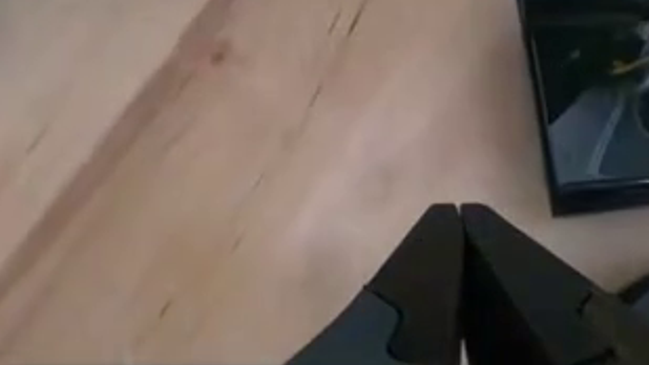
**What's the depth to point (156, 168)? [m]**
0.158 m

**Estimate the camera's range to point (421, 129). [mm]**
171 mm

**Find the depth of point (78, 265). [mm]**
152 mm

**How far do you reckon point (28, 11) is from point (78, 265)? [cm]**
5.8 cm

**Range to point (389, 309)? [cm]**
7.1 cm

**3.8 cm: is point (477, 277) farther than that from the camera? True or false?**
True

